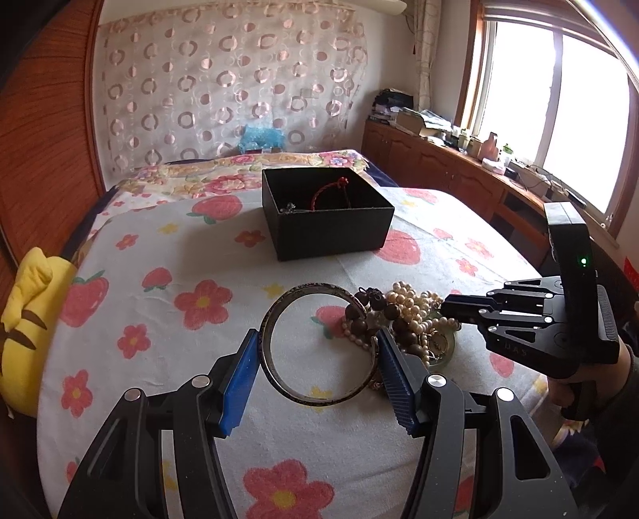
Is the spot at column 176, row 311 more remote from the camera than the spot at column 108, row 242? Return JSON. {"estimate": false}
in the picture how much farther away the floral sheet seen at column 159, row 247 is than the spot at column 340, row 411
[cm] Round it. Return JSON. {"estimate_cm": 10}
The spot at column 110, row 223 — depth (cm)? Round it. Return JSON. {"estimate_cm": 28}
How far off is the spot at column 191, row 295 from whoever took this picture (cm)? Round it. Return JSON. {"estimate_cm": 21}
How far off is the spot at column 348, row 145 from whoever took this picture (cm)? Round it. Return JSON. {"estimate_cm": 213}
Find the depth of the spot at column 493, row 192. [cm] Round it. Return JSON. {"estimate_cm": 107}
